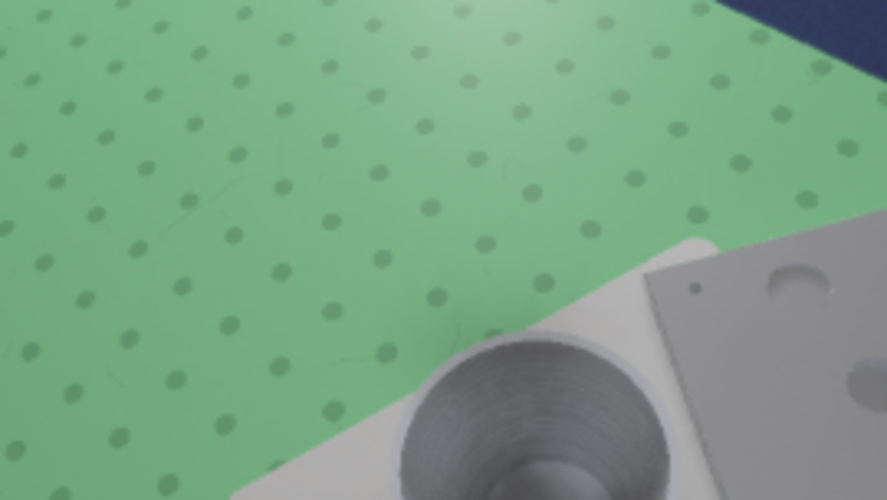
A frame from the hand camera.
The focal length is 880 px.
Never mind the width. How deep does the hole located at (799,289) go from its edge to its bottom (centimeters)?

0.3 cm

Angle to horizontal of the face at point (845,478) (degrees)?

0 degrees

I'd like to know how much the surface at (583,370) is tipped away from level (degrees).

81 degrees

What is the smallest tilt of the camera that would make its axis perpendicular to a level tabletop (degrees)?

32 degrees

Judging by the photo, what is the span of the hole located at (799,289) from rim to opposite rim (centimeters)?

2.2 cm

